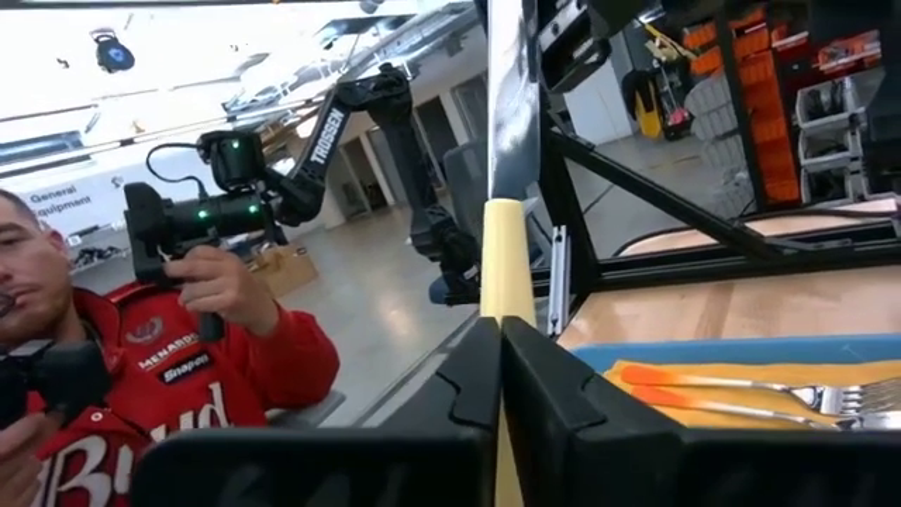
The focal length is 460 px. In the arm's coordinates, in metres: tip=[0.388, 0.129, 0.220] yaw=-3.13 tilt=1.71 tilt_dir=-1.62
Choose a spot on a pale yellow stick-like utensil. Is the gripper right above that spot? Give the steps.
Pale yellow stick-like utensil: at (506, 268)
Spot straight below the gripper: (496, 334)
Gap right in the image ≈ 0.007 m
Gap up in the image ≈ 0.004 m
Image right, in the arm's axes = (cos(yaw), sin(yaw)) = (cos(-3.13), sin(-3.13)) = (-1.000, -0.012)
Image up, in the arm's axes = (-sin(yaw), cos(yaw)) = (0.012, -1.000)
Move = gap right × image right + gap up × image up = 0.007 × (-1.000, -0.012) + 0.004 × (0.012, -1.000) = (-0.007, -0.004) m
Target = tip + move = (0.388, 0.129) + (-0.007, -0.004) = (0.381, 0.125) m
Length of the move = √((-0.007)² + (-0.004)²) = 0.008 m
Lined up (within 0.02 m)? 0.008 < 0.02, so yes
